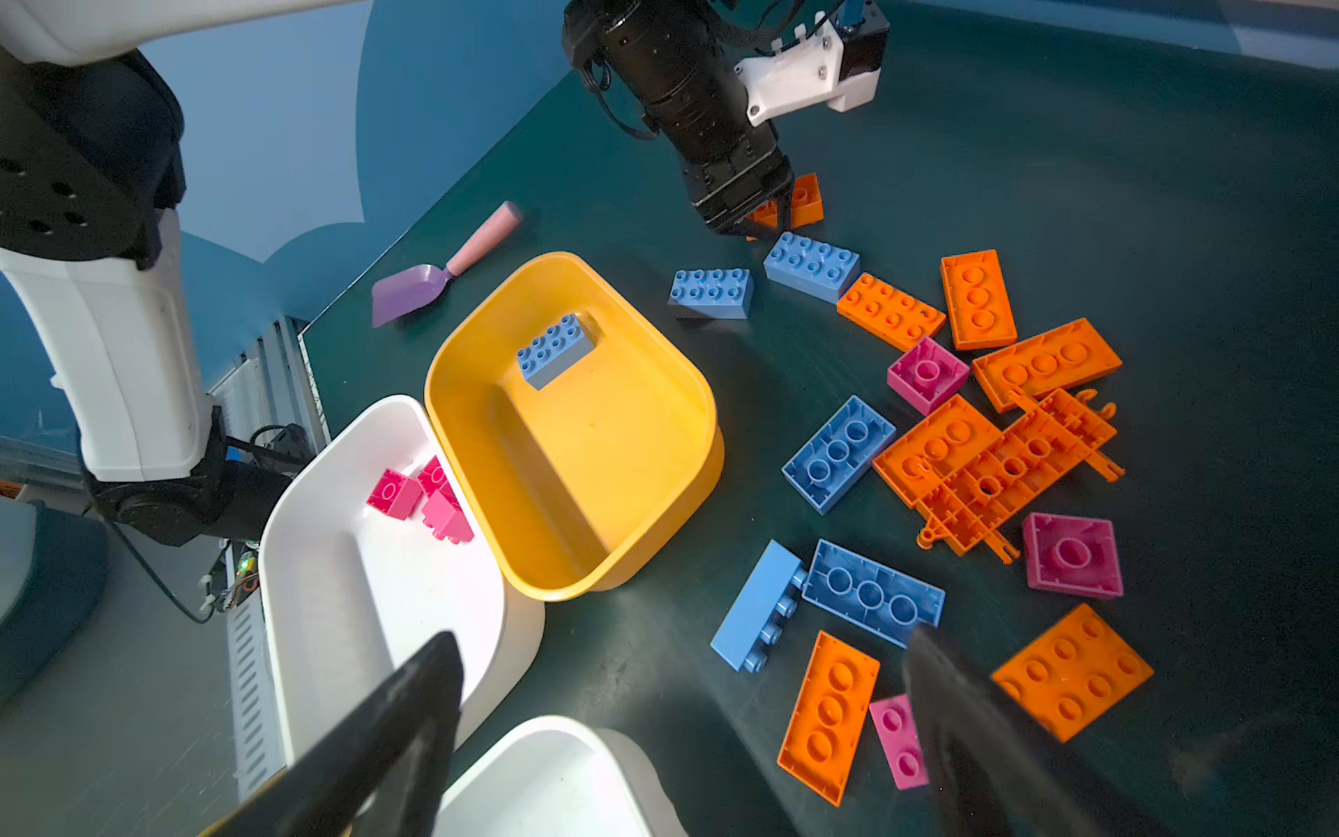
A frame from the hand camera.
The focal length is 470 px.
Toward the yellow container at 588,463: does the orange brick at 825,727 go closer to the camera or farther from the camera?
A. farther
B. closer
A. farther
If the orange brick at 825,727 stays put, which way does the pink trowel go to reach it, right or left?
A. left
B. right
B. right
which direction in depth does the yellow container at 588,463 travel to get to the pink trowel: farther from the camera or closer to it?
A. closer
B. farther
B. farther
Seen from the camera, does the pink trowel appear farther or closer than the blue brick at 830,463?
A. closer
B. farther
B. farther
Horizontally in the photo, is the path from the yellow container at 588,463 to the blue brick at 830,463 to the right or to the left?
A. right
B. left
A. right
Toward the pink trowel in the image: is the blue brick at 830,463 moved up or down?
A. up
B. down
A. up
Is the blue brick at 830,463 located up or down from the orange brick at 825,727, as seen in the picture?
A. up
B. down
A. up
